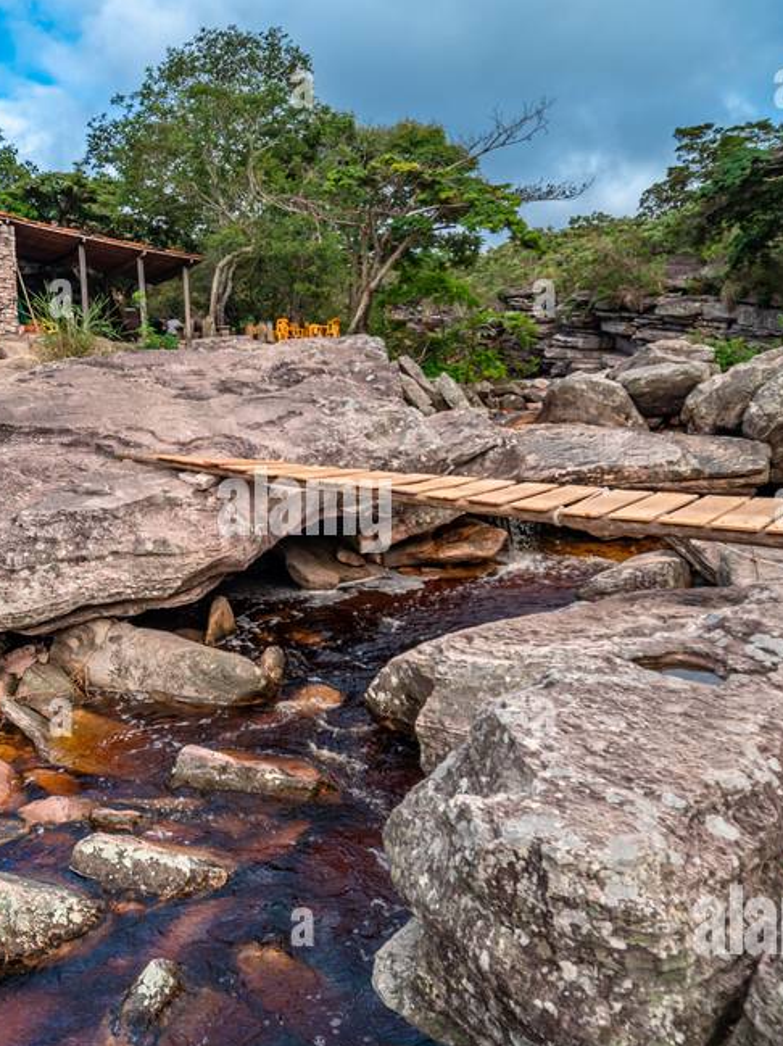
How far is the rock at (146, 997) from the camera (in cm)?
334.6
